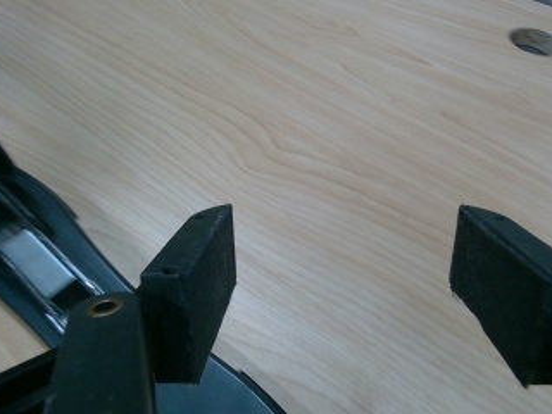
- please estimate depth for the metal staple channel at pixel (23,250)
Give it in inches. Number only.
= 6.5
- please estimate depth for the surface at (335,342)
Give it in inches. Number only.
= 6.9
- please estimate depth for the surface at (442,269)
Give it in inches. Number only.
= 7.7
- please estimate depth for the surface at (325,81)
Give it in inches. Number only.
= 11.6
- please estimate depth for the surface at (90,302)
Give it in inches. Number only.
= 2.8
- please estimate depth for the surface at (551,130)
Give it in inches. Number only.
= 10.1
